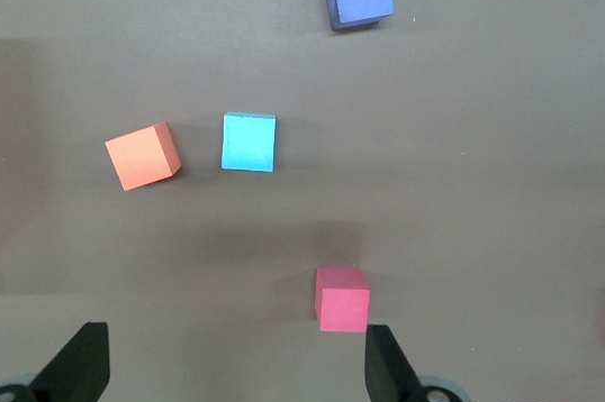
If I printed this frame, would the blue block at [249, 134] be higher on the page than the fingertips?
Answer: yes
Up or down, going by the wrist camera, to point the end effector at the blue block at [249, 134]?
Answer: up
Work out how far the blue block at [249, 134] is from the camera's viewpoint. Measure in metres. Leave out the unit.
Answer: 0.488
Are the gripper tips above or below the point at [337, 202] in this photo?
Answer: below
